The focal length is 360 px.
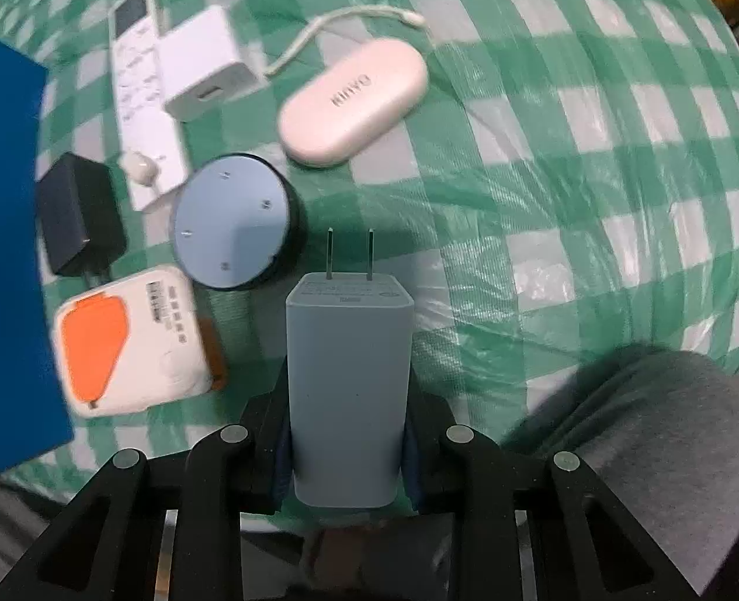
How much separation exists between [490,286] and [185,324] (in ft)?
0.433

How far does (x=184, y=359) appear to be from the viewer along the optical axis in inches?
5.41

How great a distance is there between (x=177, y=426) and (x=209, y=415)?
0.024 metres

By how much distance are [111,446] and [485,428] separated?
22.1cm

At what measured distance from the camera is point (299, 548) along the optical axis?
53.9 centimetres

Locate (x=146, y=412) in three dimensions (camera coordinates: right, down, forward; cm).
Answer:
(-12.5, 6.6, 17.0)

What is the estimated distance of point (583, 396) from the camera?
15.6 centimetres

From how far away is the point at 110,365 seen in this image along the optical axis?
0.435ft

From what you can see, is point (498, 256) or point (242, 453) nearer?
point (242, 453)

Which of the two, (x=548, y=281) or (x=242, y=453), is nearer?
(x=242, y=453)

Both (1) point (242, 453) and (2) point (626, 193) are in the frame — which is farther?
(2) point (626, 193)

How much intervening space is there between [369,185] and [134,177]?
4.71 inches

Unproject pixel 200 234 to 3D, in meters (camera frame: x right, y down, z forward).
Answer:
(-0.071, -0.027, 0.138)

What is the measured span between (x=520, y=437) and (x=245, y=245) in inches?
6.19

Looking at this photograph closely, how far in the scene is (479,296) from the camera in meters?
0.152

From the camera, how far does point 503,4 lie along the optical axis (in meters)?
0.135

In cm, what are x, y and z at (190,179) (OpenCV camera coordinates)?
(-7.8, -5.2, 13.8)

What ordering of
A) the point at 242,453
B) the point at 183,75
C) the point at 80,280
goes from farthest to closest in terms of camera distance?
the point at 80,280, the point at 183,75, the point at 242,453

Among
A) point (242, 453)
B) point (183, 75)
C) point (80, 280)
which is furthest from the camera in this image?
point (80, 280)

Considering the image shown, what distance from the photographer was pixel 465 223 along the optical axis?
150 mm

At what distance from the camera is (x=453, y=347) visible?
0.156 meters

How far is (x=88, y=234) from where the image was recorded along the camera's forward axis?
0.462ft

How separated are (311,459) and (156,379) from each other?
0.090 meters
